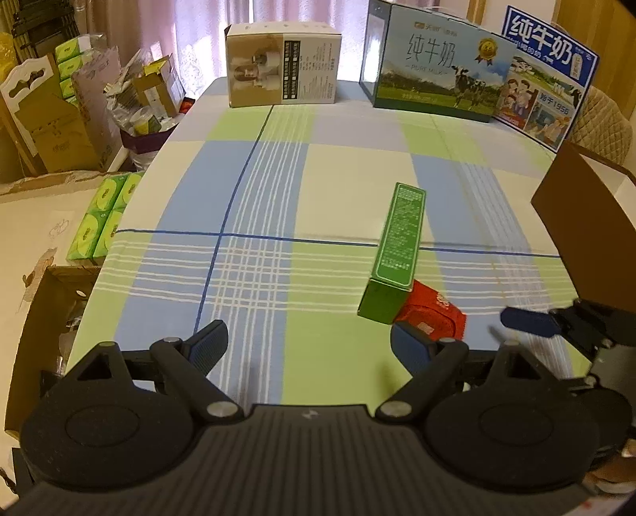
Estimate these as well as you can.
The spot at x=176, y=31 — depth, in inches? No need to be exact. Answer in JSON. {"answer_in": 39}
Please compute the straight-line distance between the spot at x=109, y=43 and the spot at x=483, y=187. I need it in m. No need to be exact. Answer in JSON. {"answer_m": 1.68}
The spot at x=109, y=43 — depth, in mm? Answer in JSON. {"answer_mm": 940}
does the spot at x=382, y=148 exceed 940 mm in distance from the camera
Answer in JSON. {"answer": false}
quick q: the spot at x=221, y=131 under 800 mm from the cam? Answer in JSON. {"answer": true}
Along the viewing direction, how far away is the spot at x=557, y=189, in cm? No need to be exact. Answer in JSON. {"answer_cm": 28}
